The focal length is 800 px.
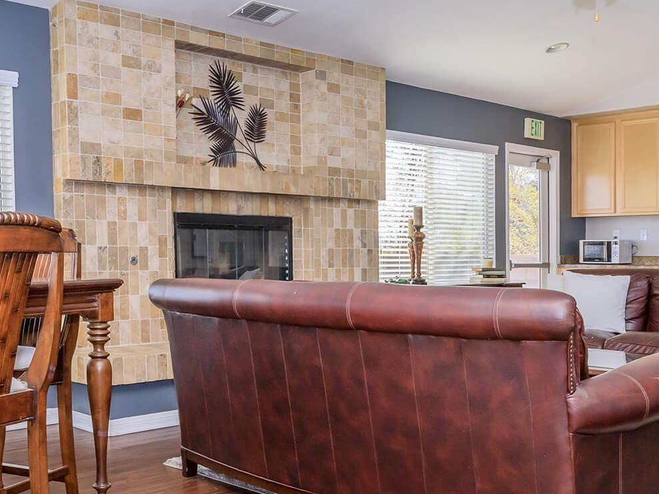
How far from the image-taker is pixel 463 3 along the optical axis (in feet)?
18.1

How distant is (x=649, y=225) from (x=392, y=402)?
691 centimetres

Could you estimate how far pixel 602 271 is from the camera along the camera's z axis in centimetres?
763

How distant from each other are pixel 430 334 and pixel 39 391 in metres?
1.17

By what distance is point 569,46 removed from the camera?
681 cm

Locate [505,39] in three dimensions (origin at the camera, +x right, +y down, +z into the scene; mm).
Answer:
(1269, -1532, 6348)

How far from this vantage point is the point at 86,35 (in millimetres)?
4570

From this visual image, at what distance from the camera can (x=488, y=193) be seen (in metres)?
8.03

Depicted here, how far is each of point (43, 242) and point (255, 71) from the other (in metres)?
3.87

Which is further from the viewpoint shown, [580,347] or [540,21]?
[540,21]

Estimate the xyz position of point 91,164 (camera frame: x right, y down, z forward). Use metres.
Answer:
(-1.39, -0.48, 4.52)

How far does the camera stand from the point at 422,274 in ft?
22.9

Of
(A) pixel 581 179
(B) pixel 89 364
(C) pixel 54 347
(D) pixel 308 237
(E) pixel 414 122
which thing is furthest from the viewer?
(A) pixel 581 179

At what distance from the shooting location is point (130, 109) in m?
4.76

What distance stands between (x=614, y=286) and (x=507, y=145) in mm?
2902

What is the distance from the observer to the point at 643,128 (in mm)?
8494

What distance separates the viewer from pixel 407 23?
567 cm

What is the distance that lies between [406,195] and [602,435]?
193 inches

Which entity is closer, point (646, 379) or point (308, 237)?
point (646, 379)

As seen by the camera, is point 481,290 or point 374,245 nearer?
point 481,290

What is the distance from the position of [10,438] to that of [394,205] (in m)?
3.93

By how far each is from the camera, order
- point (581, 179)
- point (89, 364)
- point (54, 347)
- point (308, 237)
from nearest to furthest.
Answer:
1. point (54, 347)
2. point (89, 364)
3. point (308, 237)
4. point (581, 179)

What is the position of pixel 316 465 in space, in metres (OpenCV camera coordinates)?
(-0.06, 0.79, 2.86)
